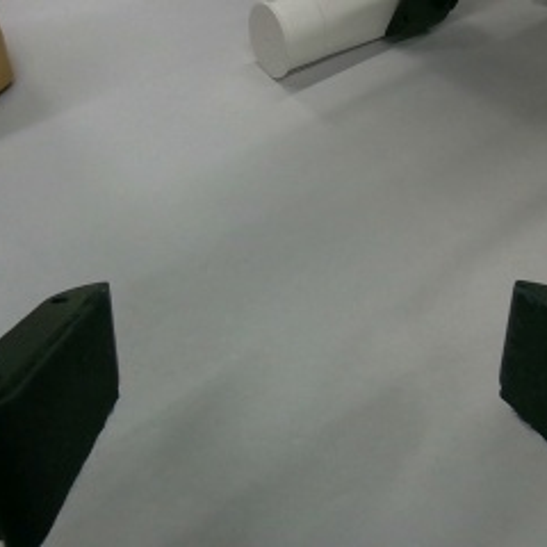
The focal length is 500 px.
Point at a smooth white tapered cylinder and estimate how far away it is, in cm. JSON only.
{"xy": [301, 28], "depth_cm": 18.7}
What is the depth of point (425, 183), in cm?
16.6
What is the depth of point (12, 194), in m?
0.165
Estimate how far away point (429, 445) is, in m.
0.118
